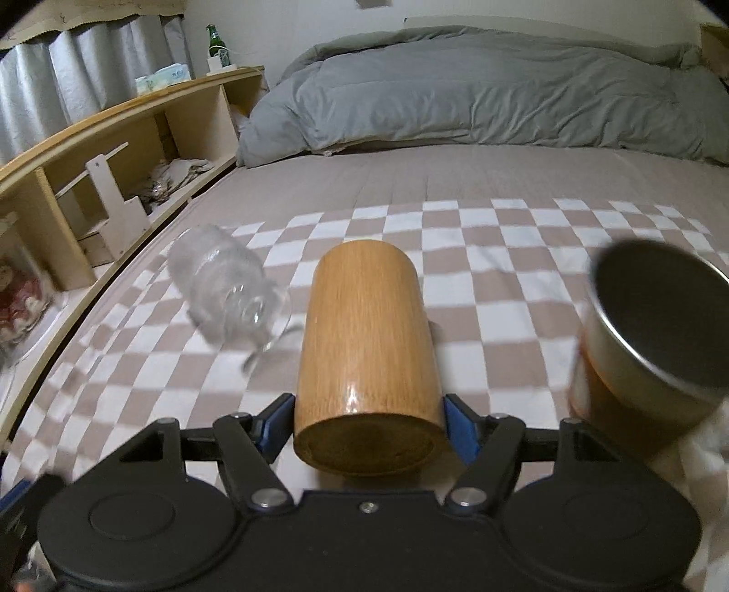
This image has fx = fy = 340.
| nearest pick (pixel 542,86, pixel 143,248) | pixel 143,248 |
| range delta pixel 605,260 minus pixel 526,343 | -105mm |
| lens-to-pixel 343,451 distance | 132mm |
